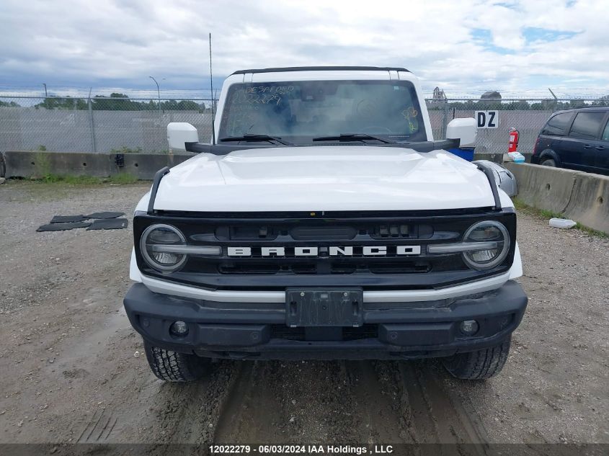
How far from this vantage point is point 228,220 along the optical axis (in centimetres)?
246

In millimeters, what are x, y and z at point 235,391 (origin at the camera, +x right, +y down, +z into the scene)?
(-441, 1043, 3193)

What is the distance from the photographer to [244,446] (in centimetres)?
269

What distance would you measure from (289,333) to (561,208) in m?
6.84

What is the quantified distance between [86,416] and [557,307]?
12.9 ft

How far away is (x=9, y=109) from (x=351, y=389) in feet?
46.5

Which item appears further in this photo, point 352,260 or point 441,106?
point 441,106

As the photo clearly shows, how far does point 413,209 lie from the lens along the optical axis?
2.44 m

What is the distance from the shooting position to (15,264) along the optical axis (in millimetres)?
5809

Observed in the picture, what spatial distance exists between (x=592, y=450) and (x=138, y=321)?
8.13 feet

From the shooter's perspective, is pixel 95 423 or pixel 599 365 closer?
pixel 95 423

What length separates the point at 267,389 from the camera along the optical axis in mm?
3223

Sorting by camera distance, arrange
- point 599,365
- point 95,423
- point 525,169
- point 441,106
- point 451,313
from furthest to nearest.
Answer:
point 441,106
point 525,169
point 599,365
point 95,423
point 451,313

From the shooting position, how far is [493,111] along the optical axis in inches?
556

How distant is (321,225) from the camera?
2.47m

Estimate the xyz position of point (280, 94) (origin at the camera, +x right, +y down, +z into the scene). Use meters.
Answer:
(-0.20, -1.10, 4.15)

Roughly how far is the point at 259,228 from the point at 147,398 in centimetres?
149

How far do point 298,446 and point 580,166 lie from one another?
831 centimetres

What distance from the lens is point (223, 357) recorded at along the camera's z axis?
2.64m

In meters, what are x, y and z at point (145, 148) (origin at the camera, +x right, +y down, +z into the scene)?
(-4.63, -2.31, 14.58)

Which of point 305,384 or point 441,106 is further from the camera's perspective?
point 441,106

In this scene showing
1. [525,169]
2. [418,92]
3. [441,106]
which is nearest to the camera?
[418,92]

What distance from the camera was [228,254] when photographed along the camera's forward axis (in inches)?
98.8
